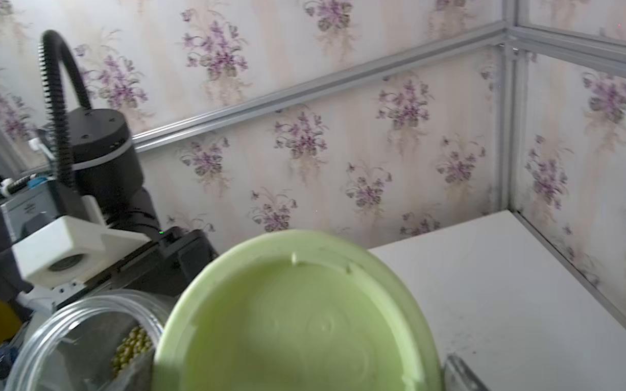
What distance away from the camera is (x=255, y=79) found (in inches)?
26.22

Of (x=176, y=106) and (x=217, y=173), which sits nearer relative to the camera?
(x=176, y=106)

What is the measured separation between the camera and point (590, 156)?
597 mm

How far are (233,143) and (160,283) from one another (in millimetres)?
516

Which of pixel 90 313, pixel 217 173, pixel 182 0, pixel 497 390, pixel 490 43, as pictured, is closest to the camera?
pixel 90 313

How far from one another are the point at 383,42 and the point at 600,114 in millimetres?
368

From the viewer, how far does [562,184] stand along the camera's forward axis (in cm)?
67.7

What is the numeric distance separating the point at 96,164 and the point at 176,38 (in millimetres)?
453

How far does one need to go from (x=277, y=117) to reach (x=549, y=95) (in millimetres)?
514

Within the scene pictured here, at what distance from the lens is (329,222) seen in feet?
2.809

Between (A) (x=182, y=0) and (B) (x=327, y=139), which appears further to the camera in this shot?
(B) (x=327, y=139)

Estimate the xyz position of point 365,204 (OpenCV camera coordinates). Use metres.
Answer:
(0.126, 0.018, 0.840)

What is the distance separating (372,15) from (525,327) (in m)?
0.575

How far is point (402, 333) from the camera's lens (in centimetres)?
9.0

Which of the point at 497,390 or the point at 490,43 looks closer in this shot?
the point at 497,390

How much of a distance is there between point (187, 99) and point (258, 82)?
0.147m

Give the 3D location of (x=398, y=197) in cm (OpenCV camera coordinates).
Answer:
(20.4, 0.1, 84.0)

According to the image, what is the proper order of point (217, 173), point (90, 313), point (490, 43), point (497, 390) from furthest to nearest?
point (217, 173) > point (490, 43) > point (497, 390) > point (90, 313)

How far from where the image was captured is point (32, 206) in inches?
7.21

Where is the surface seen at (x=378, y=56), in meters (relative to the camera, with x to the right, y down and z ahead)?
(0.127, -0.253, 0.664)

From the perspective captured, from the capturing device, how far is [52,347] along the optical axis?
0.182 metres

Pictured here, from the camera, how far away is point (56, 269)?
0.612 feet

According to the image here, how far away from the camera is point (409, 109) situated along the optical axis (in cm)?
72.8
